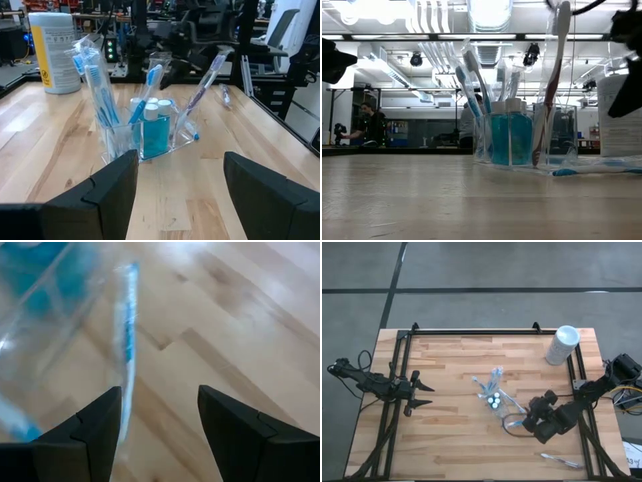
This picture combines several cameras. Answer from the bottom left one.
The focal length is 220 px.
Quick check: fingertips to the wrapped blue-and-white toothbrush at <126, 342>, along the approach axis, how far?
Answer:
101 mm
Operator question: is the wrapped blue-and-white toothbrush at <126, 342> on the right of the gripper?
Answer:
no
